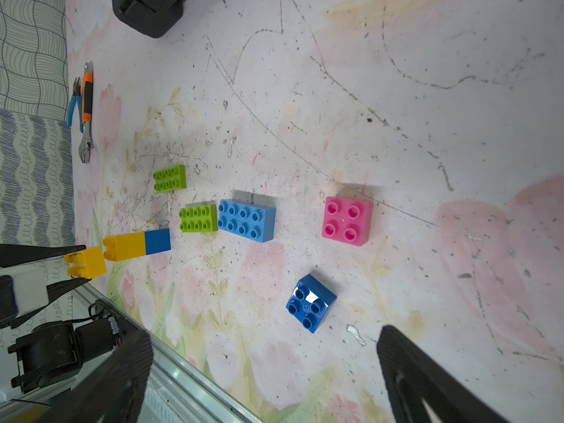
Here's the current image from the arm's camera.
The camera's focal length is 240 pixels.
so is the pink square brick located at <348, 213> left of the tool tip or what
no
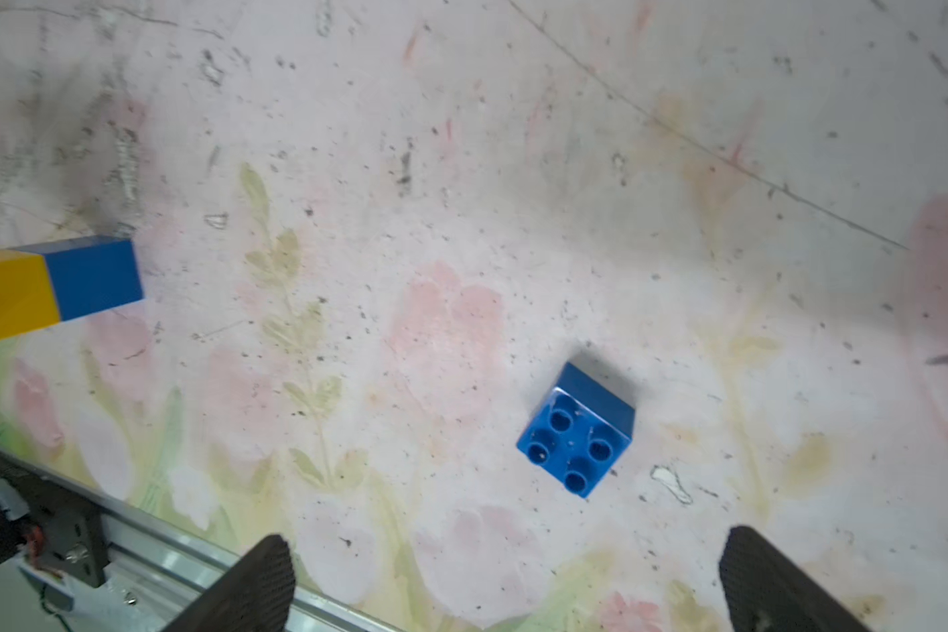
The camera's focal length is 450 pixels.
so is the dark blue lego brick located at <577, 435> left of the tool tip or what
no
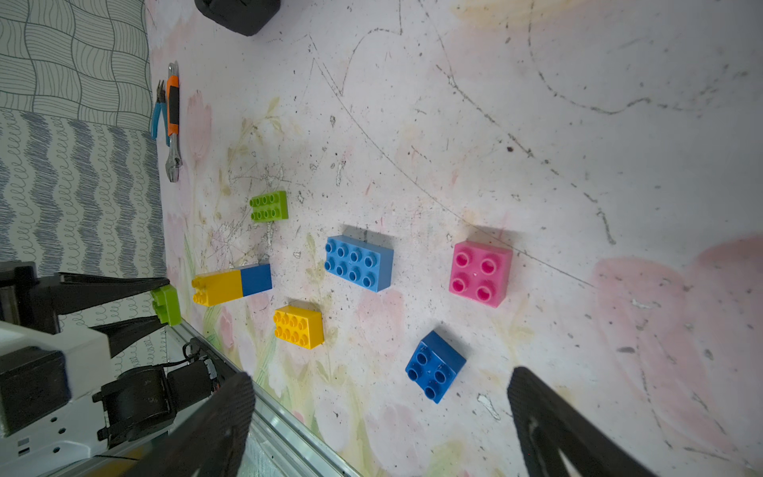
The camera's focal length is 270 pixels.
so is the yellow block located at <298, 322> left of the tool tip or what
yes
